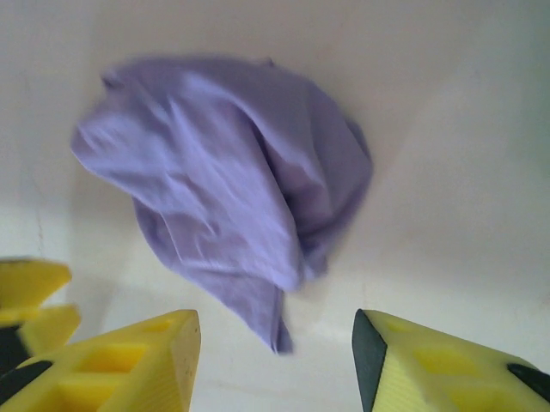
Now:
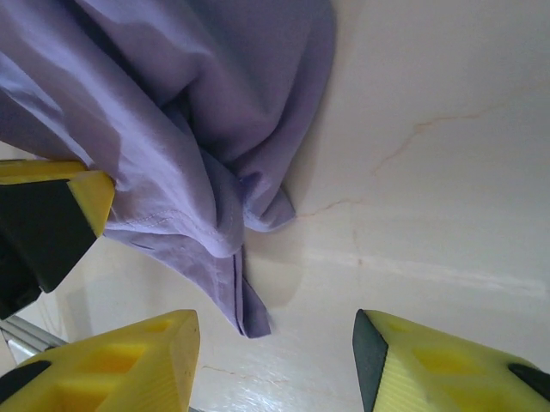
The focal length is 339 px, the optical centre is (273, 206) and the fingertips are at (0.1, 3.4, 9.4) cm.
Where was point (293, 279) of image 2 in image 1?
[316, 315]
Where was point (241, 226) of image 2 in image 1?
[303, 272]
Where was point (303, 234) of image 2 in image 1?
[331, 287]
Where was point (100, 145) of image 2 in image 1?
[217, 210]
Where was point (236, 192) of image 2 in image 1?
[302, 251]
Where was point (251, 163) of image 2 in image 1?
[313, 237]
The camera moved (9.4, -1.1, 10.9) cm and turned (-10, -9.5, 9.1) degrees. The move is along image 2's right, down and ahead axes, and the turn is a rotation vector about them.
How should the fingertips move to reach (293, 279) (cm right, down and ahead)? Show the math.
In image 1: (316, 315)
Lens distortion: small
With the camera's turn undone = (316, 315) rotated by (10, 9.5, -9.1) degrees = (384, 243)
Shift in x = 384 − 293 = 91 px
Pixels from centre = 384 − 273 = 111 px
Depth = (focal length × move right − pixels from centre × move ahead) / shift = (339 × 9.4 − 111 × 10.9) / 91 = (3186.6 − 1209.9) / 91 = 1976.7 / 91 = 21.7 cm
Right of the camera = (x − centre x) × depth / focal length = (293 − 273) × 21.7 / 339 = 1.3 cm
Down from the camera = (y − centre y) × depth / focal length = (279 − 206) × 21.7 / 339 = 4.7 cm
Offset = (right, down, depth) − fingertips = (1.3, 4.7, 21.7) − (0.1, 3.4, 9.4) = (1.2, 1.3, 12.3) cm
Between the fingers? no
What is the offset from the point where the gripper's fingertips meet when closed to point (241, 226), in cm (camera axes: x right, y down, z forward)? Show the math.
In image 1: (303, 272)
Lens distortion: small
With the camera's turn undone = (303, 272) rotated by (10, 9.5, -9.1) degrees = (366, 203)
Shift in x = 366 − 241 = 125 px
Pixels from centre = 366 − 273 = 93 px
Depth = (focal length × move right − pixels from centre × move ahead) / shift = (339 × 9.4 − 93 × 10.9) / 125 = (3186.6 − 1013.7) / 125 = 2172.9 / 125 = 17.4 cm
Right of the camera = (x − centre x) × depth / focal length = (241 − 273) × 17.4 / 339 = -1.6 cm
Down from the camera = (y − centre y) × depth / focal length = (226 − 206) × 17.4 / 339 = 1.0 cm
Offset = (right, down, depth) − fingertips = (-1.6, 1.0, 17.4) − (0.1, 3.4, 9.4) = (-1.7, -2.4, 8.0) cm
Between the fingers? no
